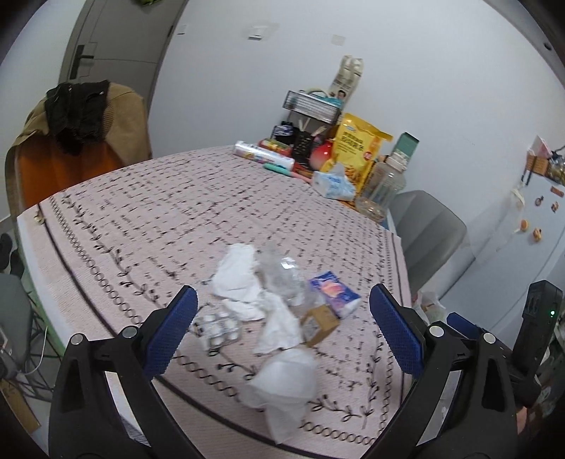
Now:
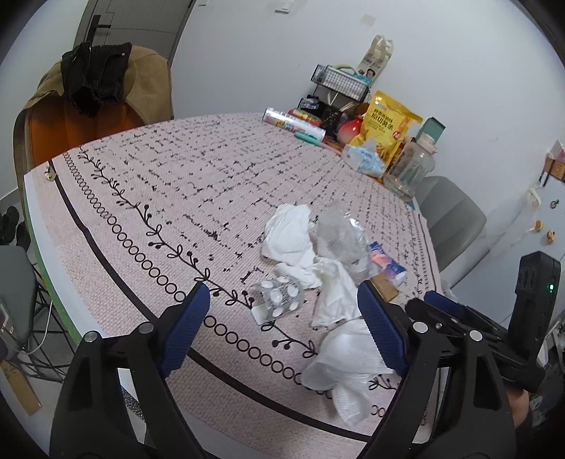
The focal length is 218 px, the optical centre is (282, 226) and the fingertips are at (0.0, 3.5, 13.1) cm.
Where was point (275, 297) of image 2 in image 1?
[214, 328]
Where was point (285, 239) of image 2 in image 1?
[230, 278]
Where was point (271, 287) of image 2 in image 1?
[211, 321]
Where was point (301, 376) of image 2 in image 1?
[239, 395]
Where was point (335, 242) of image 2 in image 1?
[277, 278]
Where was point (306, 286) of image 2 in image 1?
[247, 318]
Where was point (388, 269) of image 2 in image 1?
[339, 298]
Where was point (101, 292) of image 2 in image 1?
[84, 322]
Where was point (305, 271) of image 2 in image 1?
[248, 306]
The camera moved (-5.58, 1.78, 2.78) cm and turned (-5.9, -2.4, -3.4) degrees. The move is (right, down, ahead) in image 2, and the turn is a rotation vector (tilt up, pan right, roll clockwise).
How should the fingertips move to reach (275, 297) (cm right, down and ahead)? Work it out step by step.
In image 1: (214, 328)
Lens distortion: too large to triangulate
Estimated depth ~ 16.6 cm
Right of the camera ~ -0.6 cm
Down from the camera ~ 5.6 cm
From the fingertips = (right, down, depth) - fingertips = (-0.6, 5.6, 16.6) - (0.0, 3.5, 13.1) = (-0.6, 2.1, 3.5) cm
Between the fingers? no
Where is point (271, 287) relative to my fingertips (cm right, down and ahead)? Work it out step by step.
In image 1: (211, 321)
Lens distortion: too large to triangulate
Estimated depth ~ 17.0 cm
Right of the camera = (x - centre x) * depth / focal length = (271 - 282) * 17.0 / 218 = -0.9 cm
Down from the camera = (y - centre y) * depth / focal length = (287 - 226) * 17.0 / 218 = 4.8 cm
From the fingertips = (right, down, depth) - fingertips = (-0.9, 4.8, 17.0) - (0.0, 3.5, 13.1) = (-0.9, 1.3, 3.9) cm
Between the fingers? no
